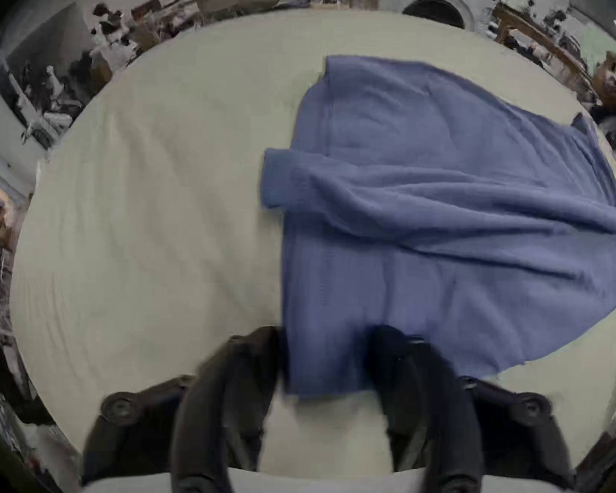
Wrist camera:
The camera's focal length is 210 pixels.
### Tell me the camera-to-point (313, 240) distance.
Close to 14.9 cm.

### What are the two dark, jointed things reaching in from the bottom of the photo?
Gripper fingers

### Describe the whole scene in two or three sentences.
A piece of fabric lies partly folded and wrinkled on a pale, rounded work surface. Two dark gripper fingers reach in from the bottom of the view, close to the fabric's near edge. Cluttered equipment and other items can be seen around the outside of the surface.

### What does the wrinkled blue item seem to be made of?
It seems to be made of soft fabric.

